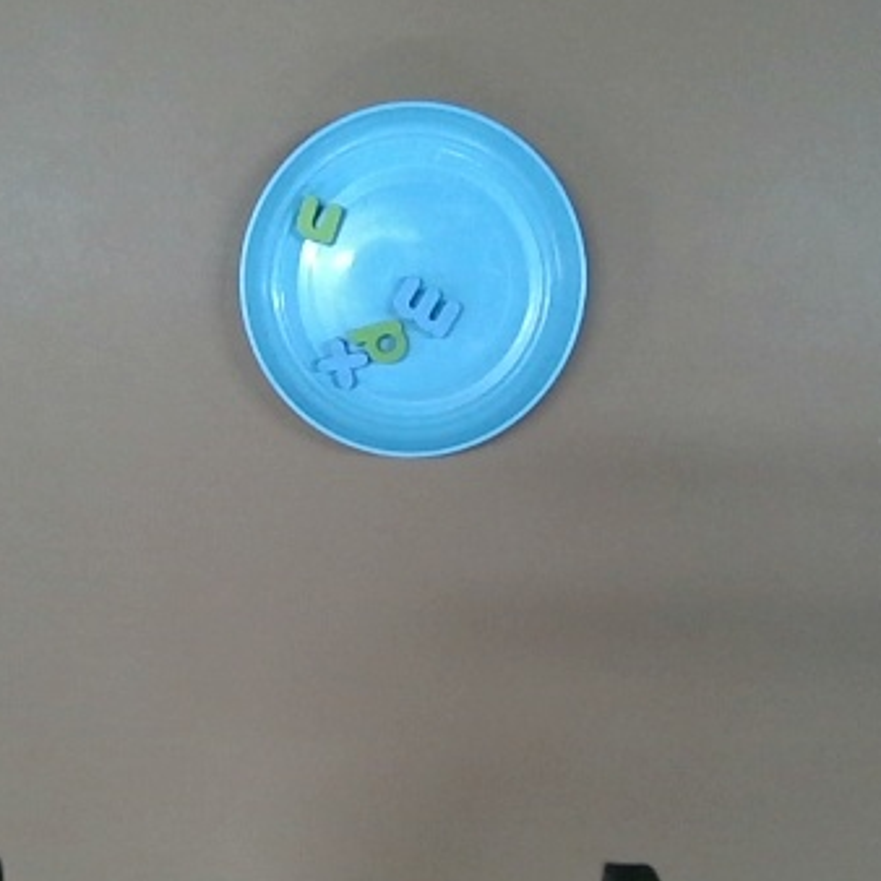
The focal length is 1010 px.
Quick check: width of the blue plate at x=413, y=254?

The blue plate at x=413, y=254: about 0.199 m.

